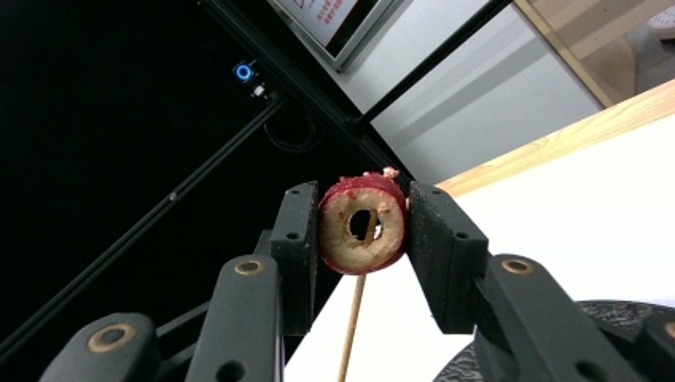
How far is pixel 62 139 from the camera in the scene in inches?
40.69

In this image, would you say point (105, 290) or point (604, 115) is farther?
point (105, 290)

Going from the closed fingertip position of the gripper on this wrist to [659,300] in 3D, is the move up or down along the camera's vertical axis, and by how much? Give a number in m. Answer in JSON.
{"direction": "down", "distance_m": 0.053}

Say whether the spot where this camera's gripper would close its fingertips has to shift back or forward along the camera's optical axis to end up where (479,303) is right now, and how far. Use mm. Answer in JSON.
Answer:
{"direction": "back", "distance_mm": 42}

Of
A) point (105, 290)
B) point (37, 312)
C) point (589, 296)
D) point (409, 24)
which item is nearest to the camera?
point (589, 296)

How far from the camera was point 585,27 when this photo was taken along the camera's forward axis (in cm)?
119.8

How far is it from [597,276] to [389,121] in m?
1.547

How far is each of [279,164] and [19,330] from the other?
90.0 centimetres

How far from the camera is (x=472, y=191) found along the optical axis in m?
0.452

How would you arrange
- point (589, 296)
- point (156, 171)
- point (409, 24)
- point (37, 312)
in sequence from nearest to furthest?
point (589, 296)
point (37, 312)
point (156, 171)
point (409, 24)

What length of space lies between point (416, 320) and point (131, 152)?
3.645ft

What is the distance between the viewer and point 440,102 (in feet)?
5.059

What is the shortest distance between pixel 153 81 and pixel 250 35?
393mm

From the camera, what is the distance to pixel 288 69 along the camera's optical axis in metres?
1.375

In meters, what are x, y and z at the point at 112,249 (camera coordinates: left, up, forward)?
(0.642, -0.168, 0.982)

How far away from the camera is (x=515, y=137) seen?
4.844 ft

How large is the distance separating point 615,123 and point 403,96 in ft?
4.320

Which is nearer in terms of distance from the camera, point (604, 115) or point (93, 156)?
point (604, 115)

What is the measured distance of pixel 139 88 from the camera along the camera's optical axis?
1.182 meters

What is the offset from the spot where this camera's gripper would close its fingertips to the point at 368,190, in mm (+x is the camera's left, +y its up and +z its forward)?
(-1, 7, -10)

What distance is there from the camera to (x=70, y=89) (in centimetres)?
107.2

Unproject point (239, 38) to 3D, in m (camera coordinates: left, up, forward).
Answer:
(0.373, 0.583, 1.324)

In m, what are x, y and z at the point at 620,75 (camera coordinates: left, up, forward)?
(-1.161, 0.471, 1.407)

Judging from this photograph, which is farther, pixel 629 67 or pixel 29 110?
pixel 629 67

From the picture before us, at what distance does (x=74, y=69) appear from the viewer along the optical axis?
3.576 feet

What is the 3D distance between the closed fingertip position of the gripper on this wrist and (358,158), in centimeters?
142.3

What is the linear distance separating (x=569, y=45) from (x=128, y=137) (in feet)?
5.152
